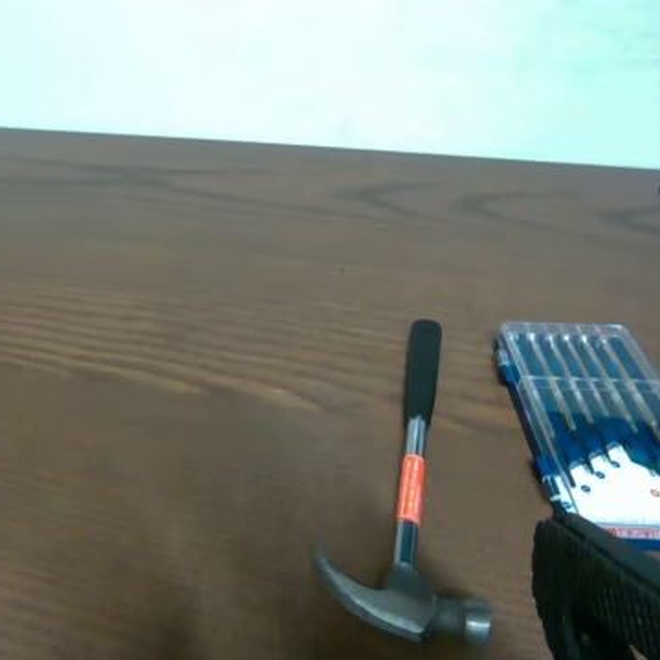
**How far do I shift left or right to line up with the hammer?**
right: 5.6 cm

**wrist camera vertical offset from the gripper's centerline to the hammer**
down: 10.9 cm

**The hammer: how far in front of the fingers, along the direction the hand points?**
7.6 cm

